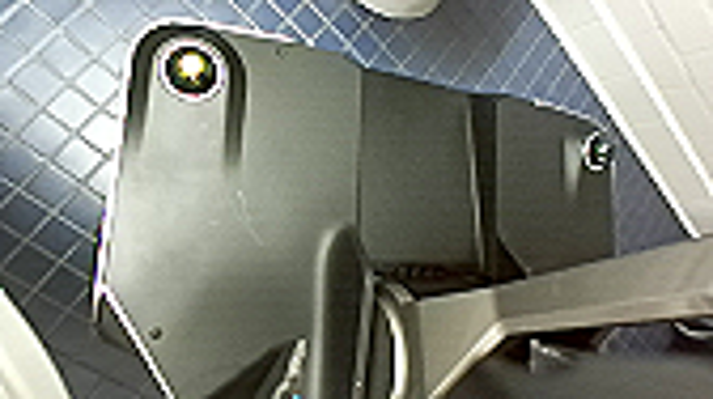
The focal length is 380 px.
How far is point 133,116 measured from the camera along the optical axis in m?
0.32

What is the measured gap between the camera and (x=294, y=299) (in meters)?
0.37

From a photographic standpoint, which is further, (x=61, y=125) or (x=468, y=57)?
(x=468, y=57)

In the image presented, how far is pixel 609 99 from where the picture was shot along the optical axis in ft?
3.21

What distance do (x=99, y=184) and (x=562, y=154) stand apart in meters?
0.67

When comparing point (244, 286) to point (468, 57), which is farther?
point (468, 57)

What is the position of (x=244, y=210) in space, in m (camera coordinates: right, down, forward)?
(-0.100, 0.000, 0.357)

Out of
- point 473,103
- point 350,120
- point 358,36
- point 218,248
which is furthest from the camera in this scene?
point 358,36

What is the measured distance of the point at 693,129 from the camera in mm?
906

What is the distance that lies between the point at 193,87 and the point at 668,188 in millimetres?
1302

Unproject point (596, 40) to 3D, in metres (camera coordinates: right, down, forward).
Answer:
(0.572, -0.395, 0.877)

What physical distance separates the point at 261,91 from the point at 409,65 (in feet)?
1.54

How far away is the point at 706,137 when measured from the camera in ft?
2.96

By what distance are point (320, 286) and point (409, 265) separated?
123 millimetres

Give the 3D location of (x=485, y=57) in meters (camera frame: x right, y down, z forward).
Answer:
(0.297, -0.335, 0.832)

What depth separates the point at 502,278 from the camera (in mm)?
468

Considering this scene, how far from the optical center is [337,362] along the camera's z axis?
364 millimetres

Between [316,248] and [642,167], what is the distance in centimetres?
111.7

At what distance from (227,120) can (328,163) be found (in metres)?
0.11

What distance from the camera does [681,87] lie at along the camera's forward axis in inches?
33.35

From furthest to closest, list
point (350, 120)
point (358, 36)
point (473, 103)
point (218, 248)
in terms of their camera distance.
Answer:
point (358, 36) → point (473, 103) → point (350, 120) → point (218, 248)

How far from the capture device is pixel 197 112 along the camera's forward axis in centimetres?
34.4

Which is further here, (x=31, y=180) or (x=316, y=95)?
(x=31, y=180)
